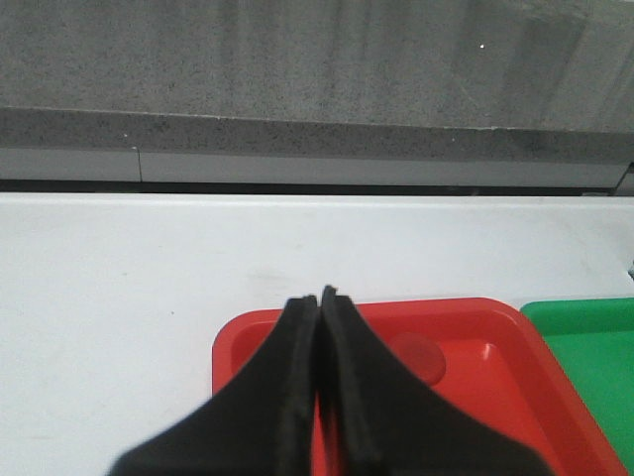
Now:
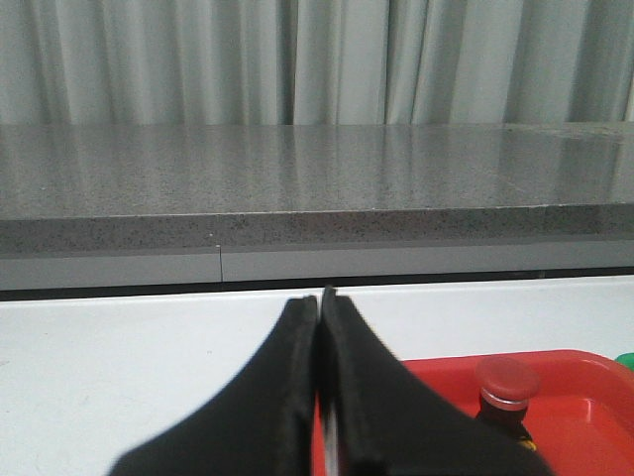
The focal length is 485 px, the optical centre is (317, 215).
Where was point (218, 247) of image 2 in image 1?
[134, 149]
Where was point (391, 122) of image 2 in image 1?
out of view
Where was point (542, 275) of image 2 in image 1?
[475, 192]
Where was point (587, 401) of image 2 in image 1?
[488, 346]
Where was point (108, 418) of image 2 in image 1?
[13, 354]
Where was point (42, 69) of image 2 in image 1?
out of view
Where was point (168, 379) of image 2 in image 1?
[79, 306]
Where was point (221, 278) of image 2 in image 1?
[140, 178]
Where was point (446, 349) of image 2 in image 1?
[368, 279]
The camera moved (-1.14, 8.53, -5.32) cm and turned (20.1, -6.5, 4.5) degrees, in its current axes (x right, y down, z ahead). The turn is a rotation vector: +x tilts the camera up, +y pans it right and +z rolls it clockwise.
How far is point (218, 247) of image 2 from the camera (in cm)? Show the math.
Same point in image 1: (134, 149)
Lens distortion: small
Without the rotation = (134, 149) rotated by (-20.1, 6.5, -4.5) degrees = (194, 333)
Shift in y = 333 − 247 = 86 px
Pixels from centre = 333 − 215 = 118 px
Depth = (focal length × move down − pixels from centre × move ahead) ÷ shift = (485 × 8.53 − 118 × (-5.32)) ÷ 86 = (4137.05 − (-627.76)) ÷ 86 = 4764.81 ÷ 86 = 55.4 cm
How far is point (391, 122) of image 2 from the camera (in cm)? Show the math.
Same point in image 1: out of view, so can't triangulate
Depth ≈ 106.0 cm
